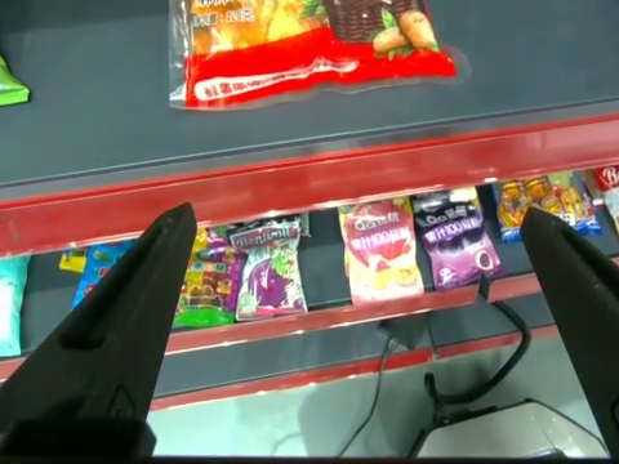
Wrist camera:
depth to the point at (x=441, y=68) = 280 millimetres
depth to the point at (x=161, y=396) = 974 millimetres
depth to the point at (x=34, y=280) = 704 millimetres
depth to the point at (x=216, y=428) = 990 millimetres
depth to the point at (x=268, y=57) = 266 millimetres
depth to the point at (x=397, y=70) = 278 millimetres
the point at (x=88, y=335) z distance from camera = 85 millimetres
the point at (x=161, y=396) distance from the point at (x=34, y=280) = 418 millimetres
